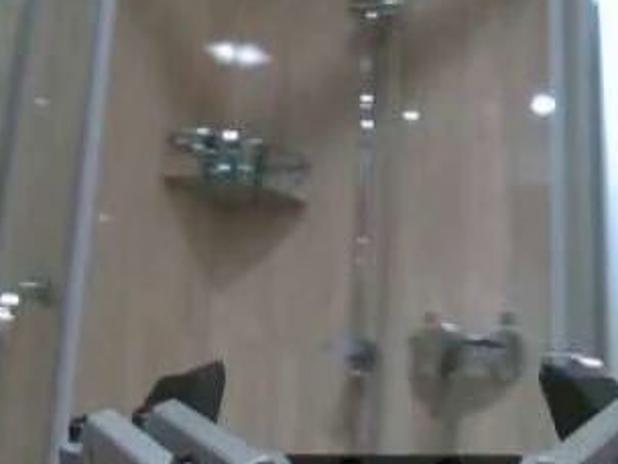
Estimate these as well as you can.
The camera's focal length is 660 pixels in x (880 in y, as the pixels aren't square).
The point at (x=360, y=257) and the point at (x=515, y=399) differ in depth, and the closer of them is the point at (x=515, y=399).
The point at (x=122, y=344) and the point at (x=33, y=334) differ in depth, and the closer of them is the point at (x=33, y=334).
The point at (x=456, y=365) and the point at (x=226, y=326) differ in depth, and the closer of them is the point at (x=456, y=365).
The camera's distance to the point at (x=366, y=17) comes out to 1.4 metres.
